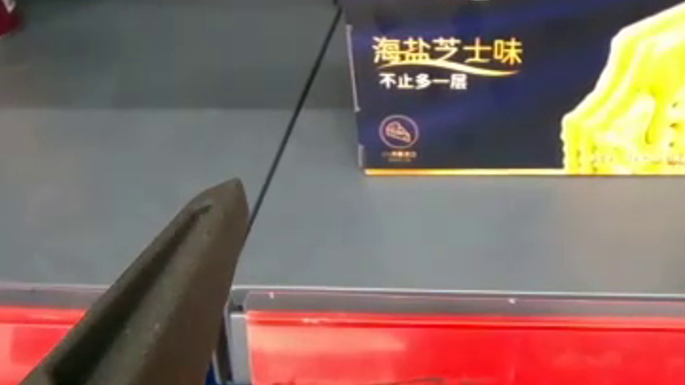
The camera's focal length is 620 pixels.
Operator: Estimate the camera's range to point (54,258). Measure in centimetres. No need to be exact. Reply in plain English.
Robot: Relative to the camera, point (54,258) sits at a depth of 27 cm.
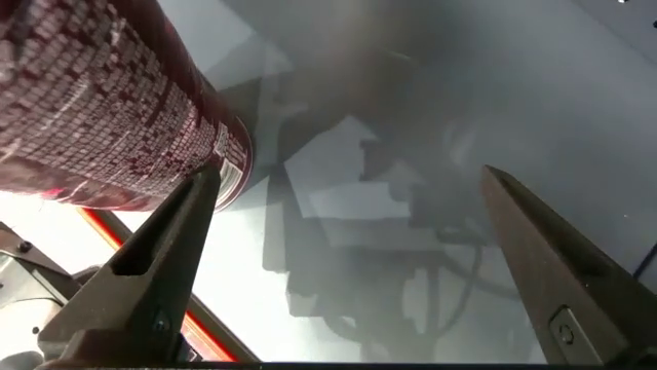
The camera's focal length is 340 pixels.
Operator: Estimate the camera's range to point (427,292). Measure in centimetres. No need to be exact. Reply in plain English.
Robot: Relative to the camera, point (427,292) sits at a depth of 20 cm.
